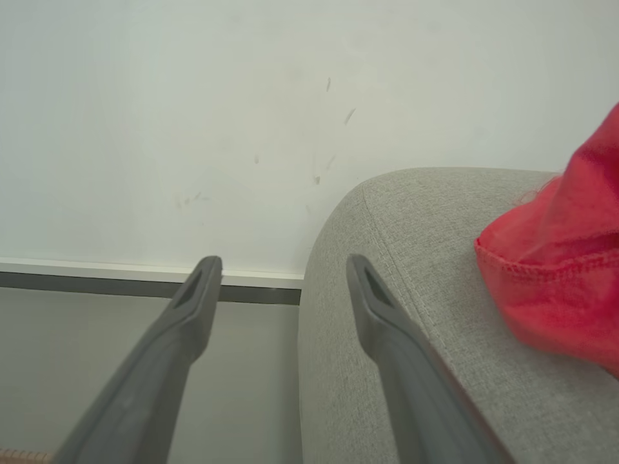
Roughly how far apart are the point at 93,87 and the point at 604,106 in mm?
658

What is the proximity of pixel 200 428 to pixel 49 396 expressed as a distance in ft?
0.69

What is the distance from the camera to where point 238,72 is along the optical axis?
1.270ft

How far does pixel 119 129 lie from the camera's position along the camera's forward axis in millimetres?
412

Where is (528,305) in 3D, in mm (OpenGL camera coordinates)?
(81, -27, -117)

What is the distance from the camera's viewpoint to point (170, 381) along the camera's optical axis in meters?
0.07

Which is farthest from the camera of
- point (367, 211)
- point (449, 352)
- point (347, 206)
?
point (347, 206)

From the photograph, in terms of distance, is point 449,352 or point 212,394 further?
point 212,394

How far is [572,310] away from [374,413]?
0.09 meters

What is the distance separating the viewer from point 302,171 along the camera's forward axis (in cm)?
45.0

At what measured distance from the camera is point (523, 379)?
0.12m

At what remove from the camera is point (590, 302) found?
0.356 feet

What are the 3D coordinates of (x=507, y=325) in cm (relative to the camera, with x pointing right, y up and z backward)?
(8.1, -3.8, -12.7)

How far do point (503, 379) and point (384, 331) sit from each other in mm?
76

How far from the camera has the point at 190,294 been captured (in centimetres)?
9.3

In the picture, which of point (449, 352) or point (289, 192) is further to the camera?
point (289, 192)

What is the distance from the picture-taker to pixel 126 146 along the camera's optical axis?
0.42m

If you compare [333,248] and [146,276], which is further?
[146,276]

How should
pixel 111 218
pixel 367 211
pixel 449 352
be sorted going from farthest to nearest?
pixel 111 218, pixel 367 211, pixel 449 352

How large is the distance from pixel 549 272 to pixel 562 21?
1.378ft

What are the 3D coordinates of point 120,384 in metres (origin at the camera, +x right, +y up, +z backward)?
(-0.040, -0.032, -0.061)

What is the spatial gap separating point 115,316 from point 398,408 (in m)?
0.57

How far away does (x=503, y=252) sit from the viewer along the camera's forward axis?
0.14 m
